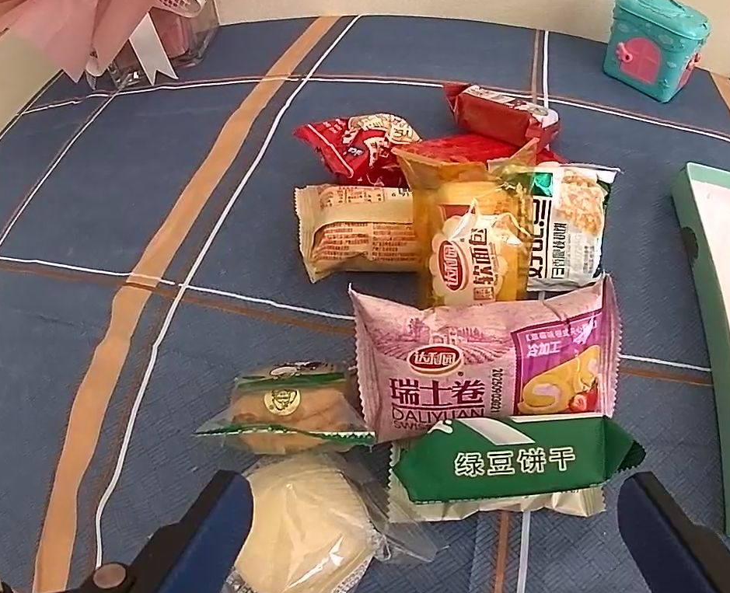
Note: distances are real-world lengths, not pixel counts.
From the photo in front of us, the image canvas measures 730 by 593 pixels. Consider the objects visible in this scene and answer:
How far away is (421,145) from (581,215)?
101 millimetres

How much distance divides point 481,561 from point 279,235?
210 mm

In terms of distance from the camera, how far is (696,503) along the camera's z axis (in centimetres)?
16.7

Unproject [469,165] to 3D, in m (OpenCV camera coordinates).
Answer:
(0.046, -0.060, 0.207)

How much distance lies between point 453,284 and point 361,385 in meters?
0.055

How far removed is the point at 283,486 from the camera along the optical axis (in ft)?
0.532

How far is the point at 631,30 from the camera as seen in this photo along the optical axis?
1.047 feet

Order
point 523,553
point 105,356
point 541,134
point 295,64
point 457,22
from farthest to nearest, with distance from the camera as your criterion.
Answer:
point 457,22 > point 295,64 > point 541,134 > point 105,356 > point 523,553

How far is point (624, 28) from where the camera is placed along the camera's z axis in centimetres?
32.4

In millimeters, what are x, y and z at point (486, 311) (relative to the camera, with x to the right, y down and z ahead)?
(45, 5, 175)

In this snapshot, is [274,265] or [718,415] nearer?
[718,415]

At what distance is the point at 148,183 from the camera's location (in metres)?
0.336

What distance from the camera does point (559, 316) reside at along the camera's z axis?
0.161m

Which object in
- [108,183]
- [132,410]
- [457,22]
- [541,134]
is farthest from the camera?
[457,22]

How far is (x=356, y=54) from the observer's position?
0.410 metres

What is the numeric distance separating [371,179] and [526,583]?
21.9cm

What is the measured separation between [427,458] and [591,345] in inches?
2.86

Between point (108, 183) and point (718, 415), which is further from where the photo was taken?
point (108, 183)

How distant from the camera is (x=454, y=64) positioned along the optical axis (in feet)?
1.259

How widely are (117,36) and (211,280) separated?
24.8cm

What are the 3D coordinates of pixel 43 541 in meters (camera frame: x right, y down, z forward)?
(-0.182, 0.124, 0.191)

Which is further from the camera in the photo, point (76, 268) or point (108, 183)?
point (108, 183)

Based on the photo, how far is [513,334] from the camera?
16.3 cm
